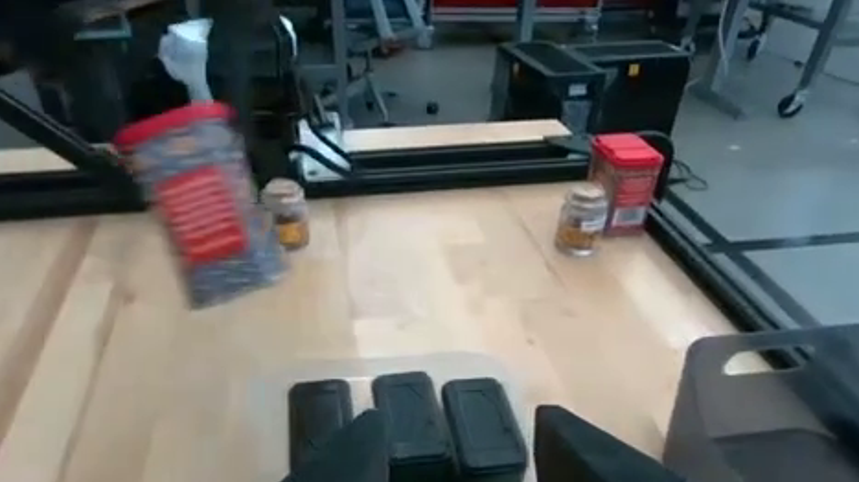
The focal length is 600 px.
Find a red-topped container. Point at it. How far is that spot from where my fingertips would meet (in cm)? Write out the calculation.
Where the fingertips would meet: at (456, 430), depth ≈ 10.9 cm
Red-topped container: at (628, 162), depth ≈ 52.9 cm
Forward = object depth − fingertip depth = 52.9 − 10.9 = 42.0 cm
Right of the fingertips ≈ 19.4 cm
Down from the fingertips ≈ -16.7 cm
Total distance = √(forward² + right² + down²) = √(42.0² + 19.4² + (-16.7)²) = 49.2 cm
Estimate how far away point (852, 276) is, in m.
2.10
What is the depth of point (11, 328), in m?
0.47
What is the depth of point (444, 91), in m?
3.39
